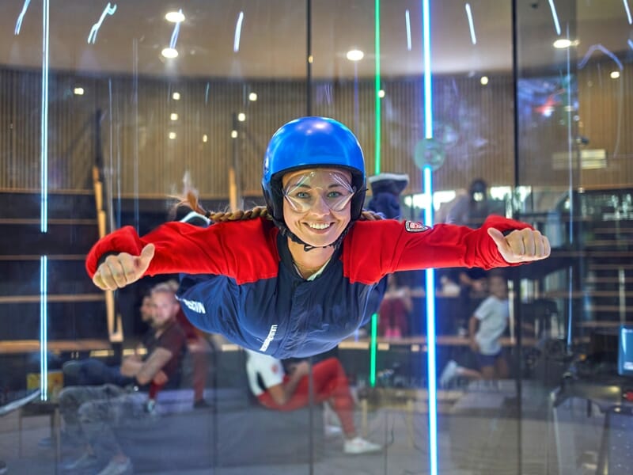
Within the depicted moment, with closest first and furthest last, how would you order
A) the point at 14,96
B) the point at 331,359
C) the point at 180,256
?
the point at 180,256 < the point at 14,96 < the point at 331,359

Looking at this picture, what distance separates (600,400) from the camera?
358cm

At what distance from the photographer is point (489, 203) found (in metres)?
3.70

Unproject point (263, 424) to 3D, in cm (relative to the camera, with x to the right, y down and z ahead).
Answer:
(-32, 110, 375)

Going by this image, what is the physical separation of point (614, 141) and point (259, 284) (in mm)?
2659

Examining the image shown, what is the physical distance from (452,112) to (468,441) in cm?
192

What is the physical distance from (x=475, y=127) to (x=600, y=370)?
5.08 ft

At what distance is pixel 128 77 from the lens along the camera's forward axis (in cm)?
344

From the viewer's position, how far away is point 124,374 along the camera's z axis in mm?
3543

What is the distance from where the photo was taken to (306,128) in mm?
1734

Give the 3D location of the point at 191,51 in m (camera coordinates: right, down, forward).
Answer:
(-0.68, -1.01, 3.45)

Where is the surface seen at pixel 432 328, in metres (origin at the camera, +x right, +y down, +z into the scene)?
(0.64, 0.50, 3.54)

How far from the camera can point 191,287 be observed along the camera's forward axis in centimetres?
249

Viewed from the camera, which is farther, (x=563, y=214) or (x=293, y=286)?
(x=563, y=214)

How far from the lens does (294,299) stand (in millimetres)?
1931

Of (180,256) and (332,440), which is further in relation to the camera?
(332,440)

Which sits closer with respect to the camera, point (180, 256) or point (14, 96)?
point (180, 256)

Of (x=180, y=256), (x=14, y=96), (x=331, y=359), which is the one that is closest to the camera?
(x=180, y=256)

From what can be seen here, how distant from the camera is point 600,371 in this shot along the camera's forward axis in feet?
11.8

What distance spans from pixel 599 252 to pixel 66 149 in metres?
3.04

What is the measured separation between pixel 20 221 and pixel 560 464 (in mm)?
3157

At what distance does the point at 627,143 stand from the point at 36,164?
127 inches

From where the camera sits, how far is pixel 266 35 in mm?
3449
